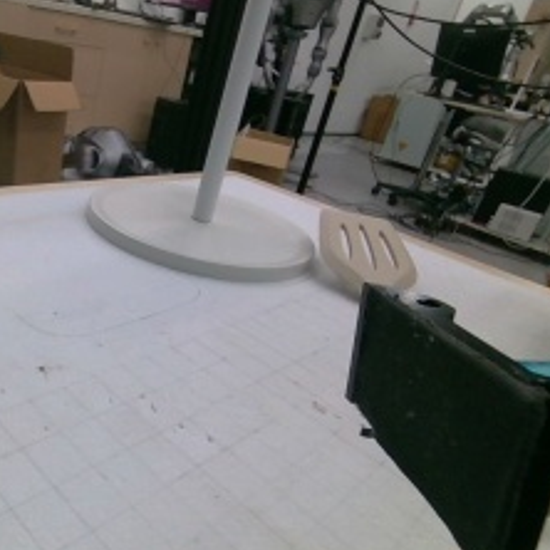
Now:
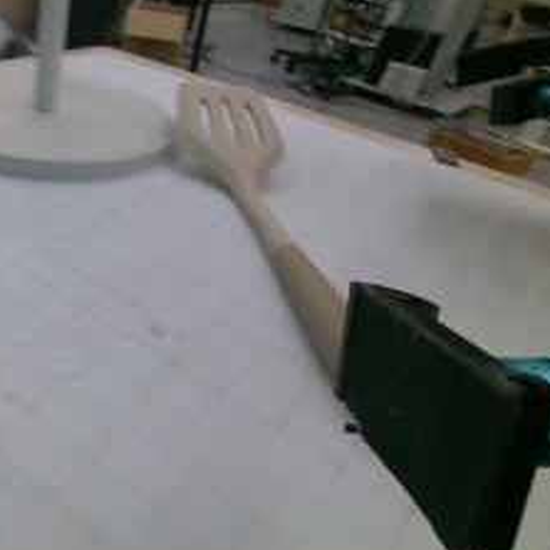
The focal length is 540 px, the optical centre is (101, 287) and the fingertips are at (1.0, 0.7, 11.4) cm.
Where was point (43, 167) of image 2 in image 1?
[207, 266]
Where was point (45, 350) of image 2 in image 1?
[231, 408]
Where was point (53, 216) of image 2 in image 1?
[219, 307]
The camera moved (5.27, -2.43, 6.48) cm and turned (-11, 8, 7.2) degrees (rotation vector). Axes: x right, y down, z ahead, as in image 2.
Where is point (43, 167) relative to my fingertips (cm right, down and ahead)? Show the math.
Same point in image 1: (207, 266)
Lens distortion: small
Without the rotation = (207, 266) rotated by (11, -8, -7.2) degrees = (122, 153)
Disparity in x = 122 - 43 = 79 px
Pixels from centre = 122 - 101 = 21 px
Depth = (focal length * move right - pixels from centre * move ahead) / disparity = (540 * 5.27 - 21 * 6.48) / 79 = (2845.8 - 136.08) / 79 = 2709.72 / 79 = 34.3 cm
Right of the camera = (x - centre x) * depth / focal length = (43 - 101) * 34.3 / 540 = -3.7 cm
Down from the camera = (y - centre y) * depth / focal length = (167 - 287) * 34.3 / 540 = -7.6 cm
Offset = (right, down, depth) - fingertips = (-3.7, -7.6, 34.3) - (1.0, 0.7, 11.4) = (-4.7, -8.3, 22.9) cm
Between the fingers? no
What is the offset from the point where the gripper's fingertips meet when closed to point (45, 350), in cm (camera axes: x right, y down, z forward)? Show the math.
Same point in image 1: (231, 408)
Lens distortion: small
Without the rotation = (231, 408) rotated by (11, -8, -7.2) degrees = (158, 289)
Disparity in x = 158 - 45 = 113 px
Pixels from centre = 158 - 101 = 57 px
Depth = (focal length * move right - pixels from centre * move ahead) / disparity = (540 * 5.27 - 57 * 6.48) / 113 = (2845.8 - 369.36) / 113 = 2476.44 / 113 = 21.9 cm
Right of the camera = (x - centre x) * depth / focal length = (45 - 101) * 21.9 / 540 = -2.3 cm
Down from the camera = (y - centre y) * depth / focal length = (350 - 287) * 21.9 / 540 = 2.6 cm
Offset = (right, down, depth) - fingertips = (-2.3, 2.6, 21.9) - (1.0, 0.7, 11.4) = (-3.3, 1.9, 10.5) cm
Between the fingers? no
